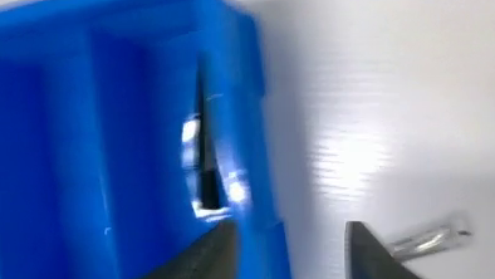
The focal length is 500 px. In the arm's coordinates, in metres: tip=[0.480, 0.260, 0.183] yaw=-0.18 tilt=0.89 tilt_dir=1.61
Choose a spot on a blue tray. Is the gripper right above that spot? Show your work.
Blue tray: at (57, 114)
Spot straight below the gripper: (372, 196)
Gap right in the picture ≈ -0.223 m
Gap up in the picture ≈ 0.055 m
Picture right, in the arm's axes = (cos(yaw), sin(yaw)) = (cos(-0.18), sin(-0.18)) = (0.984, -0.179)
Picture up, in the arm's axes = (-sin(yaw), cos(yaw)) = (0.179, 0.984)
Move = gap right · picture right + gap up · picture up = -0.223 · (0.984, -0.179) + 0.055 · (0.179, 0.984) = (-0.210, 0.094) m
Goal = tip + move = (0.480, 0.260) + (-0.210, 0.094) = (0.270, 0.354) m
Distance to move = √((-0.210)² + 0.094²) = 0.230 m
Lined up (within 0.02 m)? 0.230 ≥ 0.02, so no
